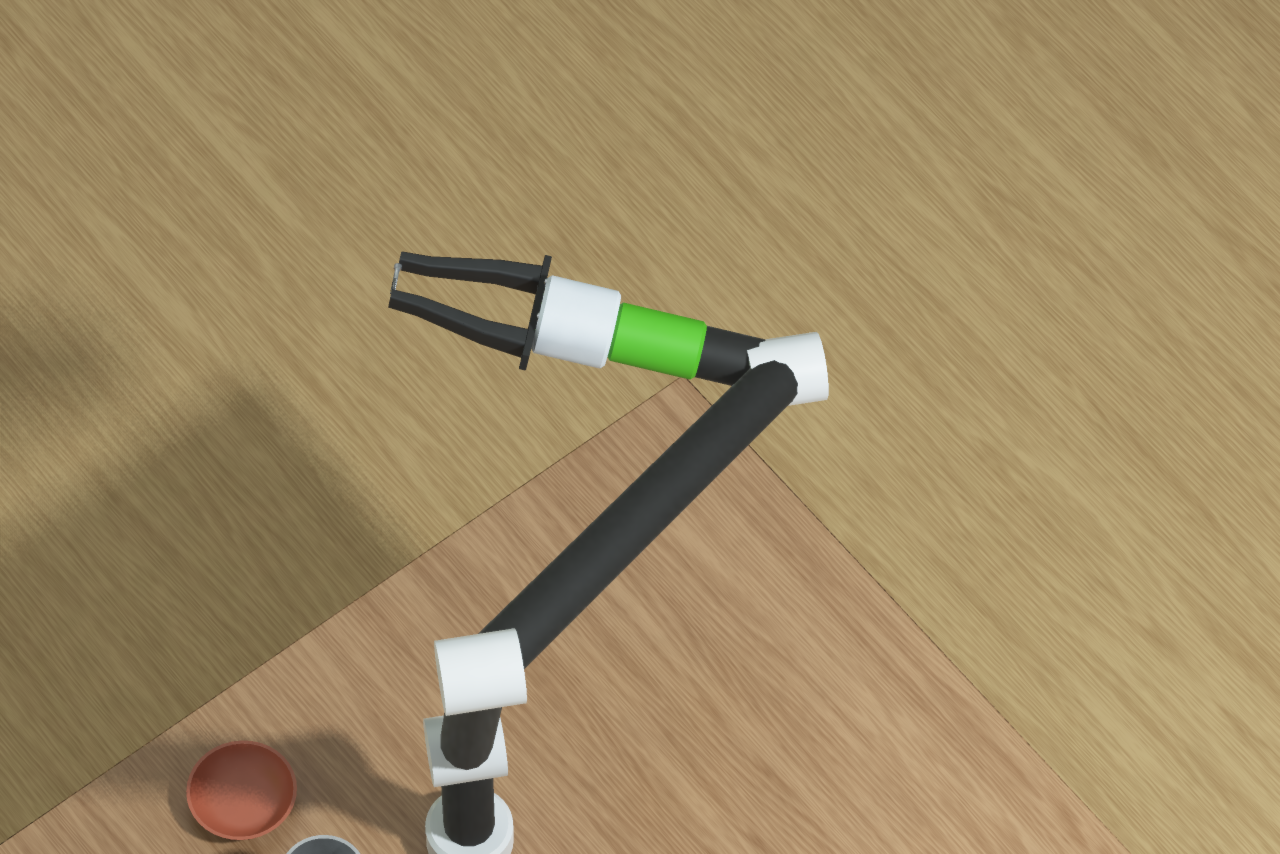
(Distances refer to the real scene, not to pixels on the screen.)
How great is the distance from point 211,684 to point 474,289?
21.17 inches

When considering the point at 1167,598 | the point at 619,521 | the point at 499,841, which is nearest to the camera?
the point at 619,521

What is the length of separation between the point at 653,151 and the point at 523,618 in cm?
177.3

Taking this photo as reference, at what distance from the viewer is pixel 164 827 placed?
4256 millimetres

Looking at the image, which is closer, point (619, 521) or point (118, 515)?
point (619, 521)

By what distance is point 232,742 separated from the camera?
427.4 cm

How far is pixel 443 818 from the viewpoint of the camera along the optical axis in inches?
165.67

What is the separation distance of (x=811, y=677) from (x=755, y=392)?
0.380 m

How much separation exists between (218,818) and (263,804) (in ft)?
0.129

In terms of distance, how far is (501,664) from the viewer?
3723 mm

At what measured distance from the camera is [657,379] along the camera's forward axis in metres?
5.344

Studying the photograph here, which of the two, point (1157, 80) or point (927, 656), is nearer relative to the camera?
point (927, 656)

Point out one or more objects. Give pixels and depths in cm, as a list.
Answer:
- bowl (241, 790): 427.0 cm

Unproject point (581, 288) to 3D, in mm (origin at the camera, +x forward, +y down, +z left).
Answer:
(4084, -111, 47)

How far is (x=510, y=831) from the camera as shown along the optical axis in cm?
422.1

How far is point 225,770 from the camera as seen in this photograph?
427.8 centimetres

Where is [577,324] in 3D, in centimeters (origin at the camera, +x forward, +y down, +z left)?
(406.9, -8.2, 5.0)

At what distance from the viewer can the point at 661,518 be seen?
12.844 feet
